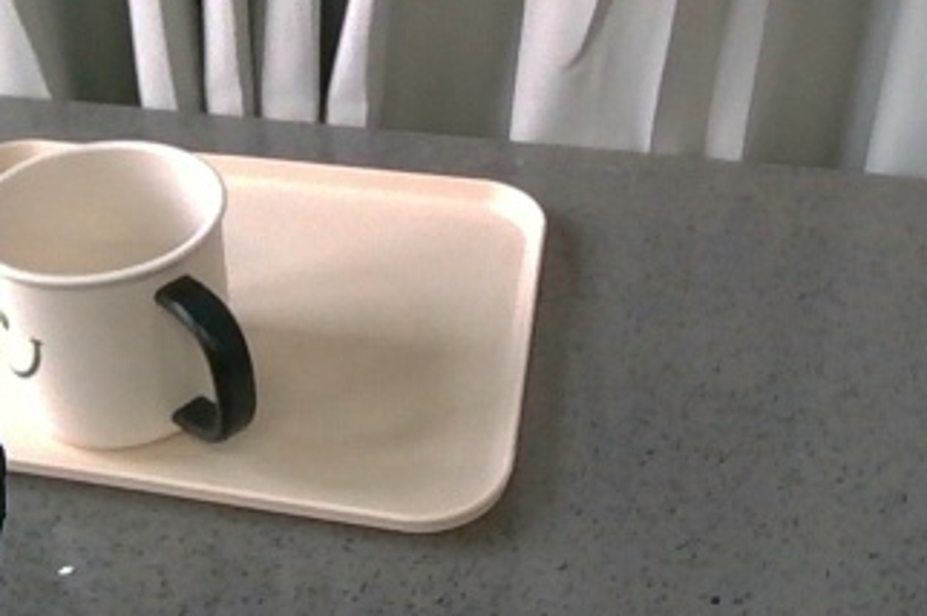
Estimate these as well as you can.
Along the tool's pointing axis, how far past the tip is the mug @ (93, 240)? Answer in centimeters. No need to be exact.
Still 32 centimeters.
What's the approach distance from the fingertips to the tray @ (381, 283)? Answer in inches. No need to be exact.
About 14 inches, forward only.
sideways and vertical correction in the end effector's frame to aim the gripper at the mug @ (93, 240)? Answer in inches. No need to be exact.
It's 5 inches to the left and 7 inches down in the gripper's frame.
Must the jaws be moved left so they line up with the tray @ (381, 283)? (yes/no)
Yes
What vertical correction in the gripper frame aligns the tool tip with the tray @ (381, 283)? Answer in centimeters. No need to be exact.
It's 23 centimeters down.
